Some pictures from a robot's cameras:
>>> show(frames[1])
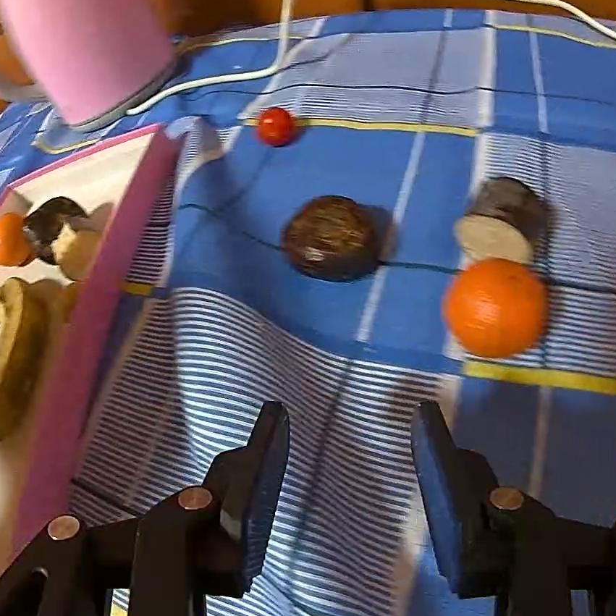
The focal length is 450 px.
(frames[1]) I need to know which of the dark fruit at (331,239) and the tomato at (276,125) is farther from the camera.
The tomato
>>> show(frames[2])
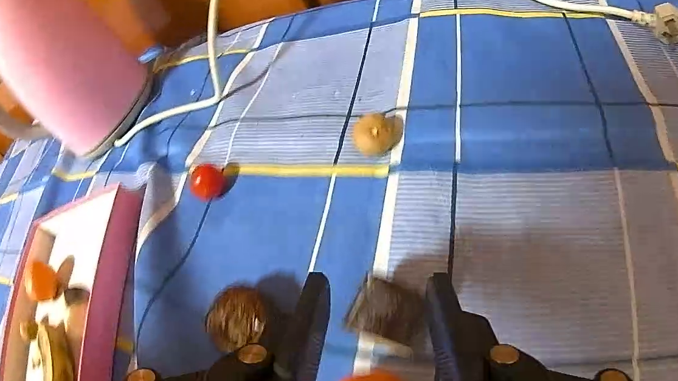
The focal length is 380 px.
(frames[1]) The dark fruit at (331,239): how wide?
4.7 cm
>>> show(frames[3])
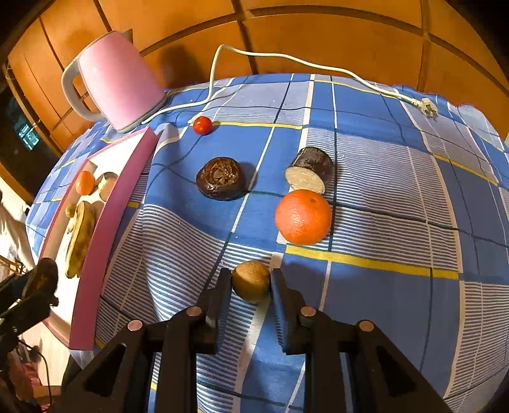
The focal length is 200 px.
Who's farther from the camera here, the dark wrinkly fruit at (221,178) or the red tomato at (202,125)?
The red tomato
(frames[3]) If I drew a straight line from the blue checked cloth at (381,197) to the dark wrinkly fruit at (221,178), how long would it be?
14.4 cm
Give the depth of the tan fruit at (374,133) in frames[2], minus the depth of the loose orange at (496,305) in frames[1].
7.3 cm
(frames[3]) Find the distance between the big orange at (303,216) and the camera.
11.7 cm
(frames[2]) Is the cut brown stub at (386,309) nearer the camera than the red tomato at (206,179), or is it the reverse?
The cut brown stub
